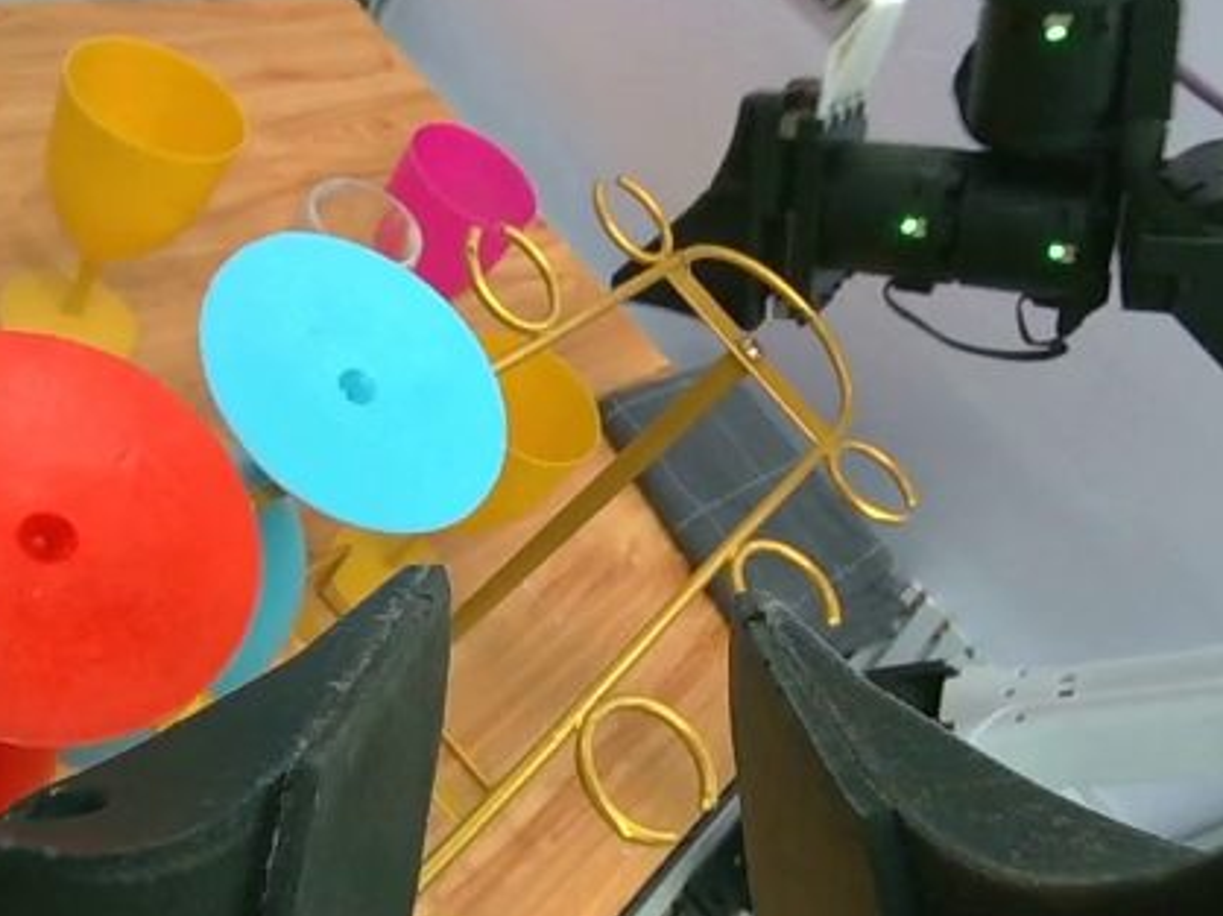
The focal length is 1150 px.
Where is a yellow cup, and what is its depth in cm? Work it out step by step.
Location: (124, 197)
Endpoints: (71, 234), (183, 56)
Apparent size = sqrt((183 - 71)^2 + (234 - 56)^2) = 210 px
Actual size ≈ 10.5 cm
Distance from the camera = focal length * actual size / apparent size = 1150 * 10.5 / 210 = 57.5 cm
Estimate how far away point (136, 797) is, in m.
0.074
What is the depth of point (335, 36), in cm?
96.1
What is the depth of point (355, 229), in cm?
57.3
